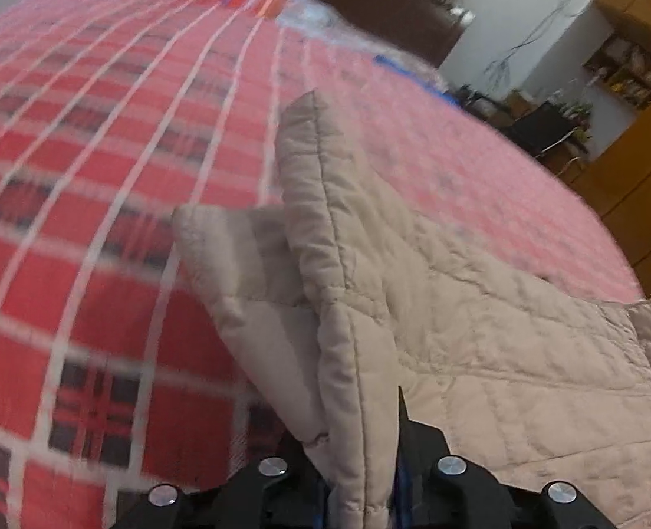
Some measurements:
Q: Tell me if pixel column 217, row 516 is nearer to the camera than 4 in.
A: yep
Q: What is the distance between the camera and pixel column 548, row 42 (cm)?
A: ~211.7 cm
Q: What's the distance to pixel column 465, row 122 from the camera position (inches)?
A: ~24.0 in
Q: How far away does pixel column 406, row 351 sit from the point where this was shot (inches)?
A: ~6.6 in
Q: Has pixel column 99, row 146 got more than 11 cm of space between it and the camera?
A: yep
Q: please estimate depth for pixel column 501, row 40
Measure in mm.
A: ~2194 mm
